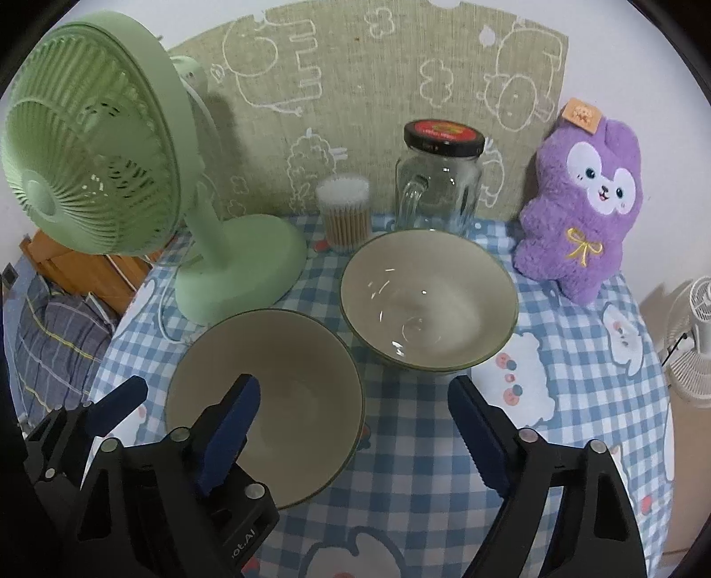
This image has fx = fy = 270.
[request] which is deeper point 386,288 or point 205,315
Answer in a sentence.
[reply] Point 205,315 is deeper.
[request] For this image, determine the depth of point 151,231. Tell me briefly.
[reply] Maybe 5.7in.
[request] Point 386,288 from point 357,288, distance? Tell me briefly.
[reply] Roughly 1.2in.
[request] Measure how far point 398,168 and point 333,347 are from each other. Tell me briefly.
[reply] 6.7in
[request] Distance from camera to point 333,347: does it exceed 2.5in? Yes or no?
[reply] yes
[request] For this image, determine the depth of point 398,168. Tell me briefly.
[reply] 8.9in.
[request] How far away from the viewer does point 357,288 sit? Tell me briefly.
[reply] Looks like 7.8in.
[request] How far is point 277,145 from where the picture was taken? Answer in a sentence.
[reply] Point 277,145 sits about 10.9in away.
